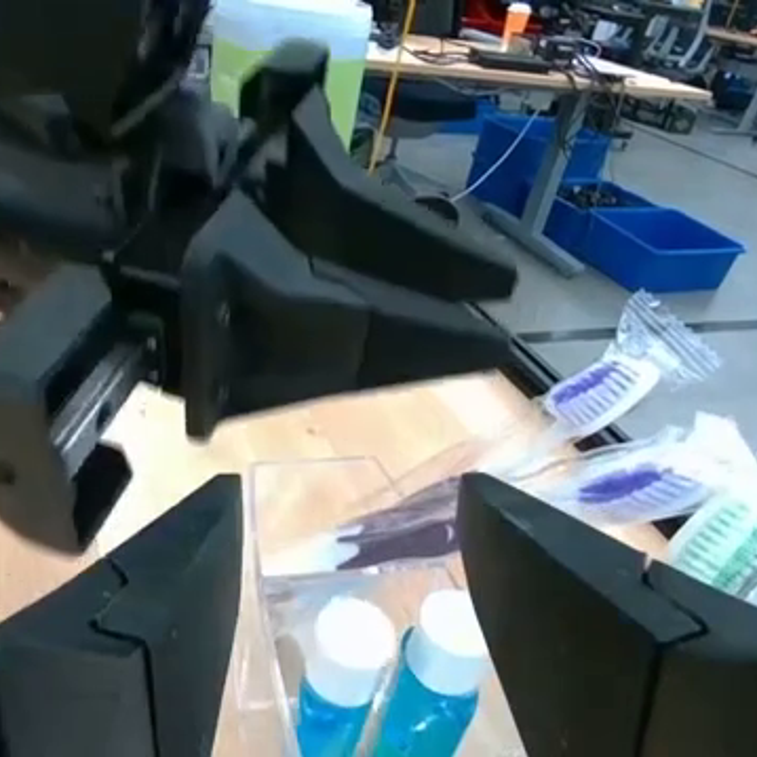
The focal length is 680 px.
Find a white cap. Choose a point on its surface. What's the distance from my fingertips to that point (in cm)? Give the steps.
Where the fingertips would meet: at (349, 499), depth ≈ 10.9 cm
White cap: at (353, 629), depth ≈ 18.8 cm
Forward = object depth - fingertip depth = 18.8 - 10.9 = 7.9 cm
Right of the fingertips ≈ 0.9 cm
Down from the fingertips ≈ 5.0 cm
Distance = √(forward² + right² + down²) = √(7.9² + 0.9² + 5.0²) = 9.4 cm
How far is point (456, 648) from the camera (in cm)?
18.6
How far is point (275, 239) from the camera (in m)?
0.159
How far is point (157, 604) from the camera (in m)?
0.064
